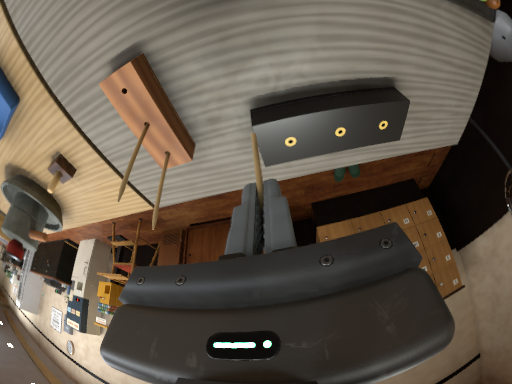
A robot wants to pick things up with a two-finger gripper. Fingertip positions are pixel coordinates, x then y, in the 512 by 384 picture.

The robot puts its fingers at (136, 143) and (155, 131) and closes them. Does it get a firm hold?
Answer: No

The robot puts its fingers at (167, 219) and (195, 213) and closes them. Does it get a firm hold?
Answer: No

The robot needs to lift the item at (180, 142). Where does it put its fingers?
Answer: [[117, 174], [135, 166]]

